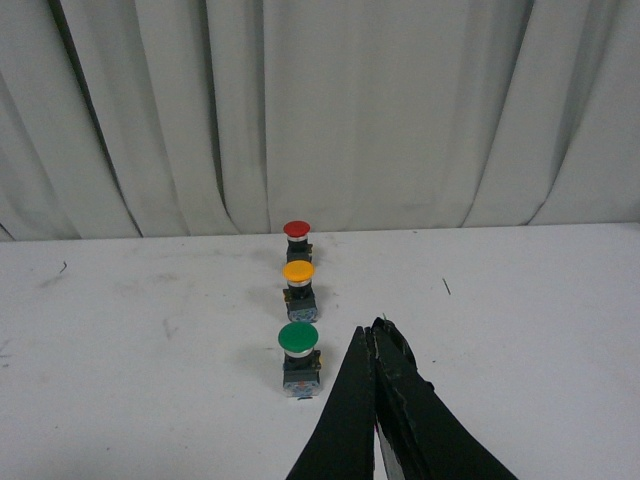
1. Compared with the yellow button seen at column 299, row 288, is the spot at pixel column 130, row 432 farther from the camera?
No
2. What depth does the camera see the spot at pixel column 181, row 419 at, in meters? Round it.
0.39 meters
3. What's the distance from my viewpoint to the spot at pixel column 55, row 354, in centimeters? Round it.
47 centimeters
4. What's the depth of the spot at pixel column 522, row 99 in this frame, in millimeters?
541 millimeters
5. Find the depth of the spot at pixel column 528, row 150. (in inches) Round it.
23 inches
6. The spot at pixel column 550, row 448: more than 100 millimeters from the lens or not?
Yes
